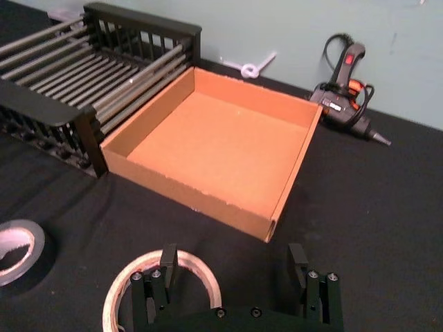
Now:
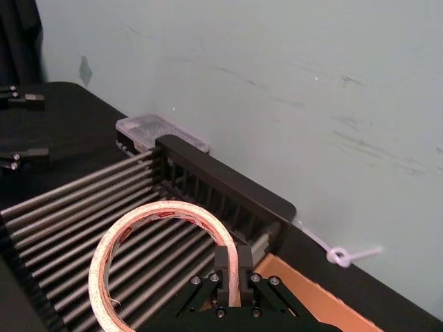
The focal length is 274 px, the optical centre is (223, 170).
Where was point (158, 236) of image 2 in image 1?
[108, 79]
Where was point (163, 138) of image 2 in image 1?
[90, 5]
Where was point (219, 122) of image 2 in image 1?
out of view
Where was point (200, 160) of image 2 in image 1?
[124, 13]
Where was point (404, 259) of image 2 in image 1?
[289, 54]
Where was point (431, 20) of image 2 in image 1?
out of view
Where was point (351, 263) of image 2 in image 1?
[259, 74]
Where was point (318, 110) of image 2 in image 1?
out of view
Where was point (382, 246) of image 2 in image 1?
[274, 50]
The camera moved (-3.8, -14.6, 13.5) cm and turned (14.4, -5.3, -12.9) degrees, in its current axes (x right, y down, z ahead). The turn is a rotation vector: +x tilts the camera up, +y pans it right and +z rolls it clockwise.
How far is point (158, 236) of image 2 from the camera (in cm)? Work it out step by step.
Match in image 1: (108, 79)
Lens distortion: small
With the camera's turn undone = (108, 79) rotated by (-14.4, 5.3, 12.9) degrees = (156, 134)
Disparity in y = 134 - 236 = -102 px
Pixels from centre = 134 - 170 = -36 px
Depth = (focal length × move down - pixels from centre × move ahead) / disparity = (274 × (-14.6) - (-36) × 13.5) / (-102) = (-4000.4 - (-486)) / (-102) = -3514.4 / (-102) = 34.5 cm
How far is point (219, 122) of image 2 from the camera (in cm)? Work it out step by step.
Match in image 1: out of view, so can't triangulate
Depth by eye ≈ 44.1 cm
